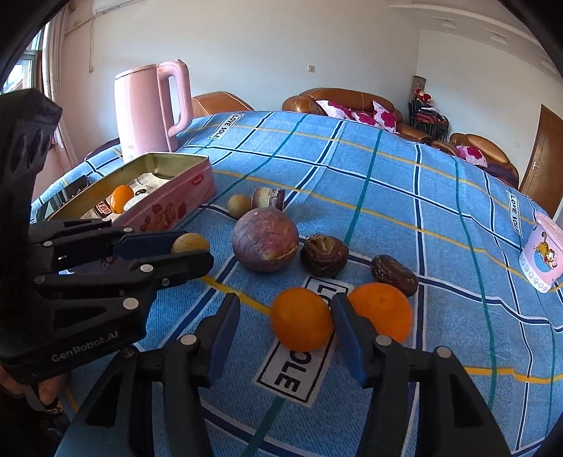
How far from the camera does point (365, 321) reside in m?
0.090

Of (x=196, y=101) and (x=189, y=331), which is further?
(x=196, y=101)

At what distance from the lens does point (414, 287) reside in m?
0.133

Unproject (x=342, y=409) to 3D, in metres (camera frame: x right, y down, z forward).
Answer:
(0.033, 0.095, 0.092)

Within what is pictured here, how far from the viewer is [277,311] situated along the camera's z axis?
0.117 metres

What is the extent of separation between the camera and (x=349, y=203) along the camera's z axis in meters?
0.247

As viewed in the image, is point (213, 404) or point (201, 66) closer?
point (213, 404)

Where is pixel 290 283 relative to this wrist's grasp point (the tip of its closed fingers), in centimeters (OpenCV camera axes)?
(0.4, -0.5, 3.1)

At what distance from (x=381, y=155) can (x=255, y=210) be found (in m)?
0.275

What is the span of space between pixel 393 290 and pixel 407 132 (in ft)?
11.092

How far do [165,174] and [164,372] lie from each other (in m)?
0.317

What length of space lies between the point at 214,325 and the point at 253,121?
43.5 centimetres

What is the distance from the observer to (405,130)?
2543mm

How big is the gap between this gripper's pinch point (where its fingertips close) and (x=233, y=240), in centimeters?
5.9

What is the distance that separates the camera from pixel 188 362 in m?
0.063

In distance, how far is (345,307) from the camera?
0.101m

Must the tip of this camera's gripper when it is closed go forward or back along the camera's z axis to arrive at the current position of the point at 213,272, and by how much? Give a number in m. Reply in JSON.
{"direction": "forward", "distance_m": 0.037}

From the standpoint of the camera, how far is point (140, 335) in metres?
0.070

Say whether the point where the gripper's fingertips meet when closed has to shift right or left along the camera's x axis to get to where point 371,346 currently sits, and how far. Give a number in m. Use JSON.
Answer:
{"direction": "right", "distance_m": 0.034}

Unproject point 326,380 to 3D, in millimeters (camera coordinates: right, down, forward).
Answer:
(25, 82, 107)

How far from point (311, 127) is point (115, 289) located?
400 mm

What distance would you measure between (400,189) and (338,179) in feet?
0.311

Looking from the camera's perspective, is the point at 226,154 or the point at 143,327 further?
the point at 226,154

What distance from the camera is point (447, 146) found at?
2257 mm

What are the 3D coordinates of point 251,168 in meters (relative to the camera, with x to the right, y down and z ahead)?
(-0.050, -0.110, 0.309)

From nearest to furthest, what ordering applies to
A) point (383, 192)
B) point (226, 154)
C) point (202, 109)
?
point (383, 192) < point (226, 154) < point (202, 109)

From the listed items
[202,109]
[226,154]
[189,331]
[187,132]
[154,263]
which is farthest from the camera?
[202,109]
